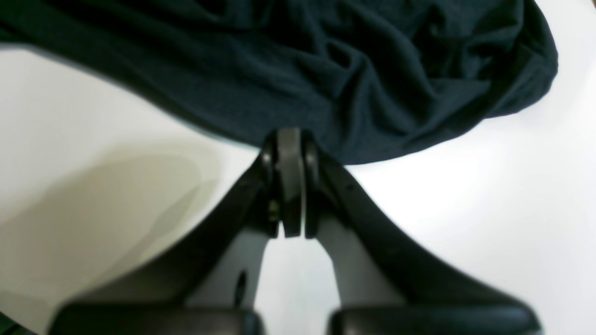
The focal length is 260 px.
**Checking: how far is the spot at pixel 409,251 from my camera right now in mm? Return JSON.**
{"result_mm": 58}

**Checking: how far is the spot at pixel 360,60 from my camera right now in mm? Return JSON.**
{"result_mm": 171}

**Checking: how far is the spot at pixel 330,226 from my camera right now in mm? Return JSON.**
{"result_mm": 82}

